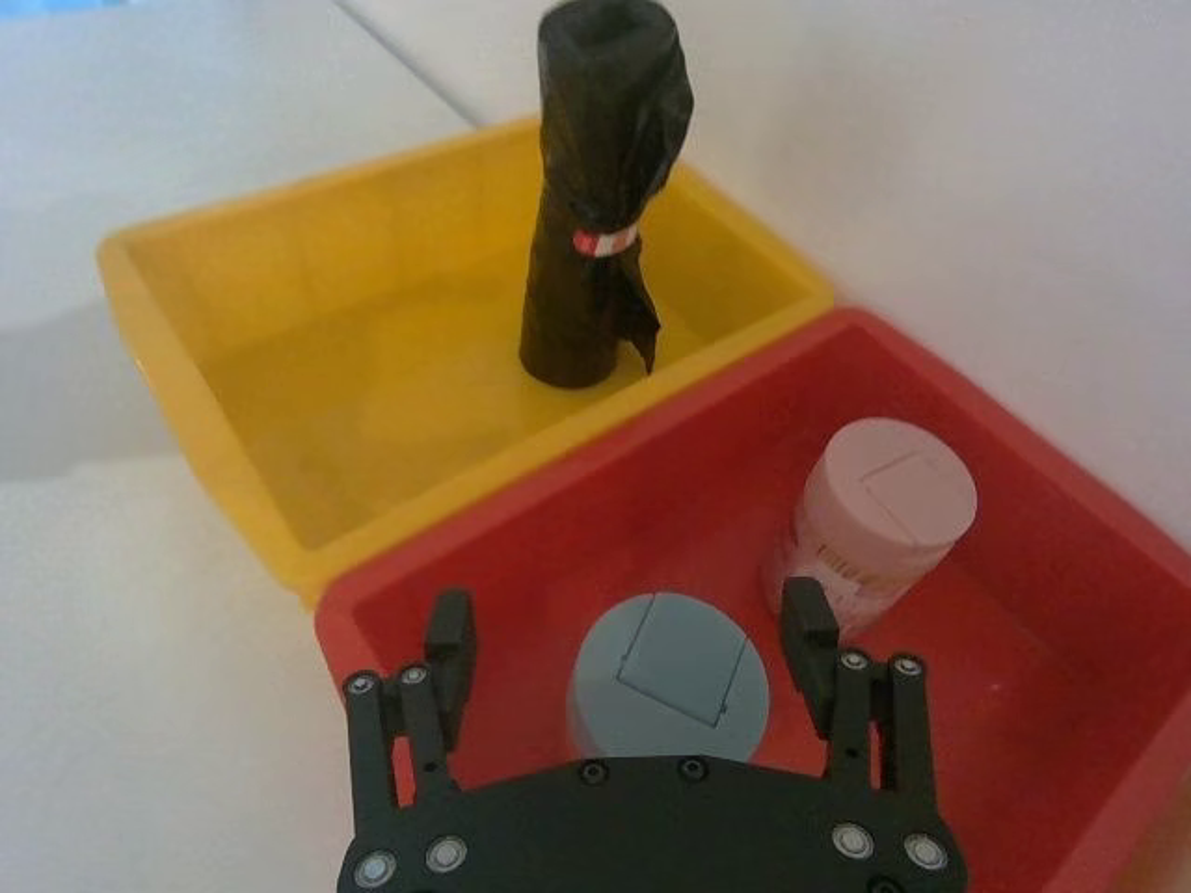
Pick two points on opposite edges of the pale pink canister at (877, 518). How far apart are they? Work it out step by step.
Real span ≈ 4.9 cm
Opposite edges: (821, 455), (926, 573)
Apparent span = √((926 - 821)² + (573 - 455)²) = 158 px
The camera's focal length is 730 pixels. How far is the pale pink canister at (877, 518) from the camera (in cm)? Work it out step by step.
Depth = focal length · real span / apparent span = 730 · 4.9 / 158 = 22.6 cm
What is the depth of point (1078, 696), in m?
0.265
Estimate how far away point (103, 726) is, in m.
0.238
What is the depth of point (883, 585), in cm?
23.3
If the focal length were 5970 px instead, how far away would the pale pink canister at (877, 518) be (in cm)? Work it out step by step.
Depth = focal length · real span / apparent span = 5970 · 4.9 / 158 = 185.1 cm
